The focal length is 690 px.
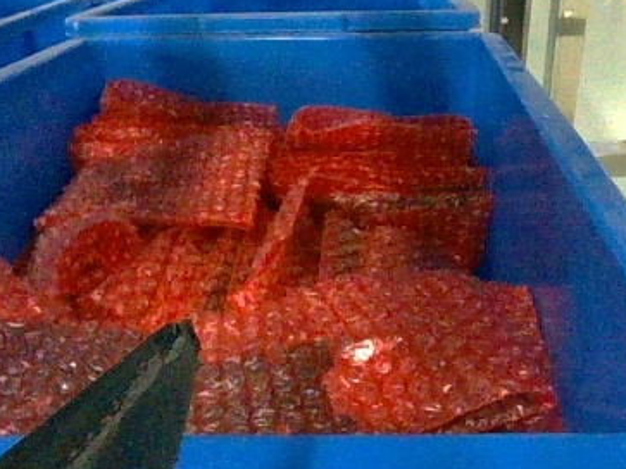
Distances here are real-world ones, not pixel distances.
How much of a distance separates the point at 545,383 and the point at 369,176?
0.758 ft

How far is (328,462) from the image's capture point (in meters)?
0.14

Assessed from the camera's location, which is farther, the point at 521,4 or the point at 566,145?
the point at 521,4

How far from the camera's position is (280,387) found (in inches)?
10.91

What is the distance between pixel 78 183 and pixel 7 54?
0.27 m

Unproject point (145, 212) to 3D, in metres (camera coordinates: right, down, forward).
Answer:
(-0.098, -0.014, 0.430)

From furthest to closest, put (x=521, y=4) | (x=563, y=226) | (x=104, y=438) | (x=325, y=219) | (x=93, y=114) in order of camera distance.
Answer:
(x=521, y=4) > (x=93, y=114) > (x=325, y=219) > (x=563, y=226) > (x=104, y=438)

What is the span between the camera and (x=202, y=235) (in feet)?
1.41

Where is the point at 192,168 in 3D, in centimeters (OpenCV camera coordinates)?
(-7.8, -4.4, 47.1)

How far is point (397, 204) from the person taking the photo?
461 millimetres

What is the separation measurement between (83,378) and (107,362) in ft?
0.04

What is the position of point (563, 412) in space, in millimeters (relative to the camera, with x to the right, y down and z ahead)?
(95, 68, 257)

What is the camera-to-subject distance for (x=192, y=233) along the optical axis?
427 mm

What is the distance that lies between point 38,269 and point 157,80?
23.8cm

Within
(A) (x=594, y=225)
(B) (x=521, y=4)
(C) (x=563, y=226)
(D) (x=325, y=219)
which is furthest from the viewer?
(B) (x=521, y=4)

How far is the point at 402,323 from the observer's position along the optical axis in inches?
11.23

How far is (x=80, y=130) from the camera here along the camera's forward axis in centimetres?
53.4

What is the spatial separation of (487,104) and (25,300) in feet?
1.02

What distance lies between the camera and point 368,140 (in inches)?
18.93

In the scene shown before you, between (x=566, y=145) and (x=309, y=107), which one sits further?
(x=309, y=107)

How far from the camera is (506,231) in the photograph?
0.39 metres

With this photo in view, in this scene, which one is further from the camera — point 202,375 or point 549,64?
point 549,64

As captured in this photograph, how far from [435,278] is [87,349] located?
0.15 metres
